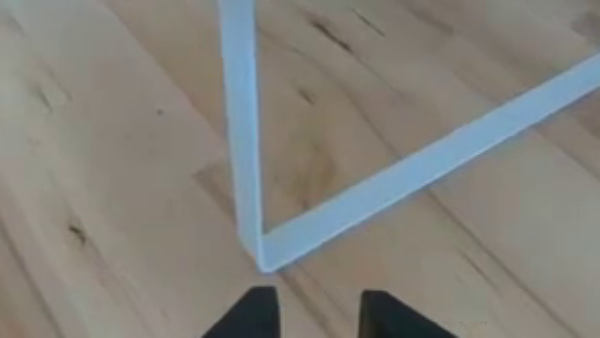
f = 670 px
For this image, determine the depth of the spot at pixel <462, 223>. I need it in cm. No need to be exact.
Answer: Approx. 26 cm
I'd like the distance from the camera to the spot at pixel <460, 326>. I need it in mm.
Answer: Approx. 236 mm
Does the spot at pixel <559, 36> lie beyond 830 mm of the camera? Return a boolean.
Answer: False
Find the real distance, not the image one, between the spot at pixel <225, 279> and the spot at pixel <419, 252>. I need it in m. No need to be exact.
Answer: Approx. 0.07 m
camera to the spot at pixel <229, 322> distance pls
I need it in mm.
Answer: Approx. 88 mm
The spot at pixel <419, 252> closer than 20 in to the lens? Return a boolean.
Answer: True
